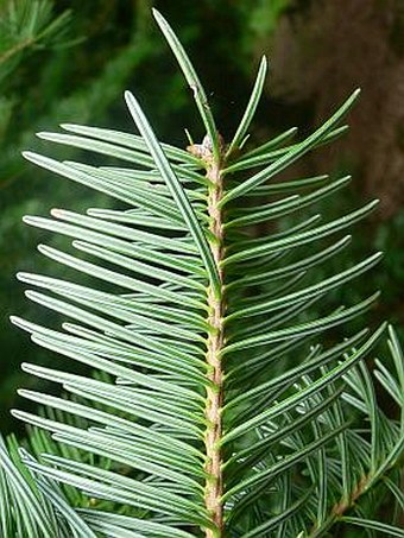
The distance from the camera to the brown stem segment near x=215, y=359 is 0.295 meters.
